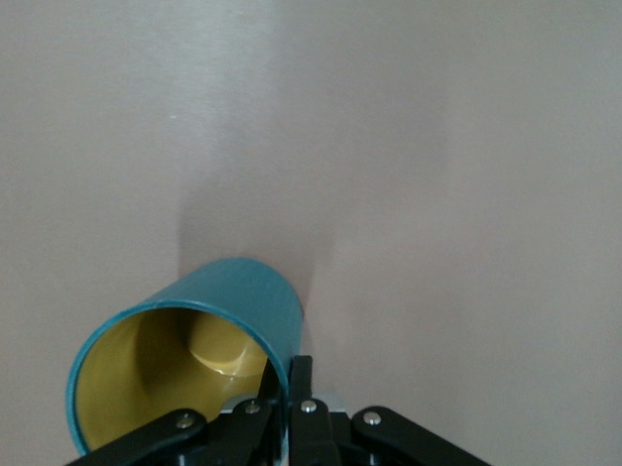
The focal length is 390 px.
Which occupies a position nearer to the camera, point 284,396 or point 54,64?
point 284,396

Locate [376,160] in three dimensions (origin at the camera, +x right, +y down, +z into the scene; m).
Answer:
(0.037, -0.041, 0.218)

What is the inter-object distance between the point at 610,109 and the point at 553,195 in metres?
0.059

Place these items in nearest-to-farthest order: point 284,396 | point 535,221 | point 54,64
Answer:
point 284,396 < point 54,64 < point 535,221

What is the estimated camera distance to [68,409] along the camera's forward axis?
13.2cm

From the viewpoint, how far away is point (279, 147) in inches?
8.45

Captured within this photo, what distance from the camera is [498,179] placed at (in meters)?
0.223

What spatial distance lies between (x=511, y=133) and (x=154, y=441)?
0.228m

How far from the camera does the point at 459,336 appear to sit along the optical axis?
23.3 cm

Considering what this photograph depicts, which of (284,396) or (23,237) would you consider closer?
(284,396)

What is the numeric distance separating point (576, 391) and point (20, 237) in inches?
13.69

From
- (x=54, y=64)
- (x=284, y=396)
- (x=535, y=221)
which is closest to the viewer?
(x=284, y=396)

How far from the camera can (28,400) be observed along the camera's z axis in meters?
0.222

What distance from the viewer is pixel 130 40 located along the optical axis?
0.204 meters

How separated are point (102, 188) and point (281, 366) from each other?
0.149 m

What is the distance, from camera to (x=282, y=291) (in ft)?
0.633

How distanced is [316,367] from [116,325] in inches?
4.94

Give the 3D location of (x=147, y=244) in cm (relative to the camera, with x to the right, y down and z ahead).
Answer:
(-9.2, 0.6, 21.6)

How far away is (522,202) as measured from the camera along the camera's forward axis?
226 mm

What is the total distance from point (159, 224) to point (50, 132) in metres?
0.075

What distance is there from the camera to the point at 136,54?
0.205 meters

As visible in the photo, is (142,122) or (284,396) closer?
(284,396)

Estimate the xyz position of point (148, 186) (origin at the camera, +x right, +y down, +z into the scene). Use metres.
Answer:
(-0.090, -0.026, 0.213)
